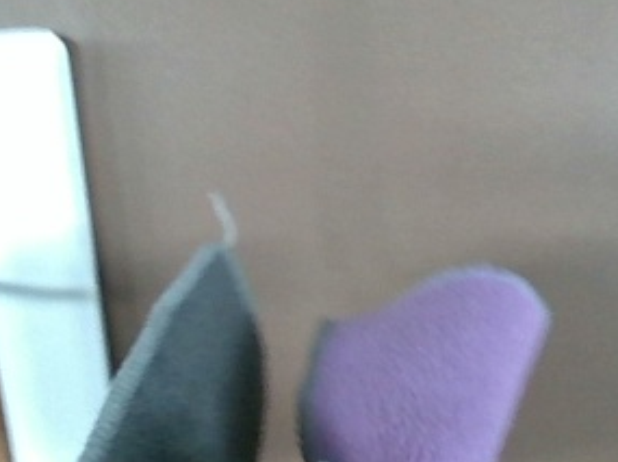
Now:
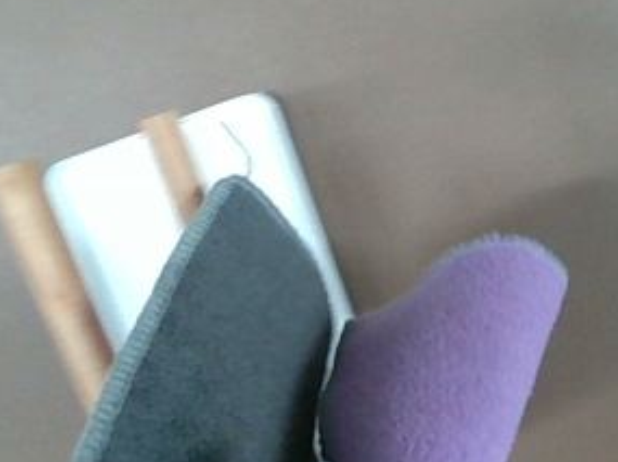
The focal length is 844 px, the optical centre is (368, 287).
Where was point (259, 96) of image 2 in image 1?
[49, 36]
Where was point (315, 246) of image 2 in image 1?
[74, 178]
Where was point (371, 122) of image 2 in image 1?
[149, 84]
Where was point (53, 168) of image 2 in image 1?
out of view
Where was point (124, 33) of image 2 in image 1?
out of view
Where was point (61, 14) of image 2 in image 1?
out of view
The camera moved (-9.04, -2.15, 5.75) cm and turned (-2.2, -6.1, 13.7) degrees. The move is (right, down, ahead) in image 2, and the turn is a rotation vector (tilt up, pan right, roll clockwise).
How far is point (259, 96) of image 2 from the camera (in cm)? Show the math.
Match in image 1: (49, 36)
Lens distortion: small
Without the rotation = (49, 36) rotated by (2.2, 6.1, -13.7) degrees = (93, 81)
Parallax in x = 93 - 259 = -166 px
Pixels from centre = 93 - 368 = -275 px
Depth = (focal length * move right - pixels from centre * move ahead) / parallax = (844 * (-9.04) - (-275) * 5.75) / (-166) = (-7629.76 - (-1581.25)) / (-166) = -6048.51 / (-166) = 36.4 cm
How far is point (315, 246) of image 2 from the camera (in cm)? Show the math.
Match in image 1: (74, 178)
Lens distortion: small
Without the rotation = (74, 178) rotated by (2.2, 6.1, -13.7) degrees = (149, 210)
Parallax in x = 149 - 315 = -166 px
Pixels from centre = 149 - 368 = -219 px
Depth = (focal length * move right - pixels from centre * move ahead) / parallax = (844 * (-9.04) - (-219) * 5.75) / (-166) = (-7629.76 - (-1259.25)) / (-166) = -6370.51 / (-166) = 38.4 cm
